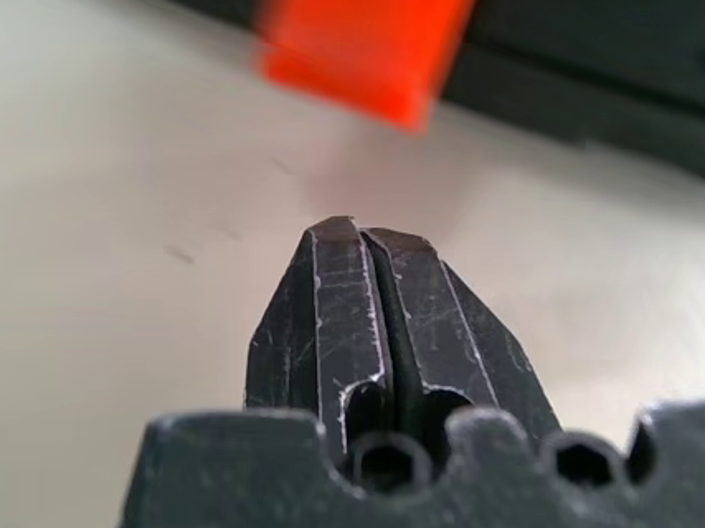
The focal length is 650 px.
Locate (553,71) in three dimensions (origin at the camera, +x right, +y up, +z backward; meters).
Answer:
(0.037, 0.036, -0.122)

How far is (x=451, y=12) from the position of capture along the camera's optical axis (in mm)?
107

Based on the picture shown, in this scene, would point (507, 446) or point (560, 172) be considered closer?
point (507, 446)

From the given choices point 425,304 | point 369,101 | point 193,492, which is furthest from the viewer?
point 369,101

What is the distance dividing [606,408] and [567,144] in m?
0.059

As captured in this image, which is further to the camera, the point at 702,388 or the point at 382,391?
the point at 702,388

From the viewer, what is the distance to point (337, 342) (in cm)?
6.8

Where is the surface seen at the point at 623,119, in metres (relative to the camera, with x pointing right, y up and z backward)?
(0.054, 0.029, -0.132)

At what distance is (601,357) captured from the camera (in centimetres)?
14.0

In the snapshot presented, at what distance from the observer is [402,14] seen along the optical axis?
0.104 meters

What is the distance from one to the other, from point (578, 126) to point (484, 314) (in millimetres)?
79

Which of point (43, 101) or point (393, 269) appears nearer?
point (393, 269)

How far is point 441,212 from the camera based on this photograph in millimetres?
143

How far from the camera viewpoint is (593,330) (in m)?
0.142

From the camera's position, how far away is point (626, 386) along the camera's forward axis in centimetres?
13.9

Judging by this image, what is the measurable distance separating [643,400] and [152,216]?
10.7 cm

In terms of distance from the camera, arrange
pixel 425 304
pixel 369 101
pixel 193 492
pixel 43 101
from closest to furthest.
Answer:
pixel 193 492, pixel 425 304, pixel 369 101, pixel 43 101

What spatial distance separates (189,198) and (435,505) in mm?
99

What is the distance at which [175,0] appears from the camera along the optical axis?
140mm

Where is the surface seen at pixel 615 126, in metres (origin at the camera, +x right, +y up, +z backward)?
(0.054, 0.028, -0.136)

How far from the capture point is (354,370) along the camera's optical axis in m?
0.065

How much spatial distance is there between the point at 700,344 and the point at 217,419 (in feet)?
0.412

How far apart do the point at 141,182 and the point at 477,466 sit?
10.3 cm
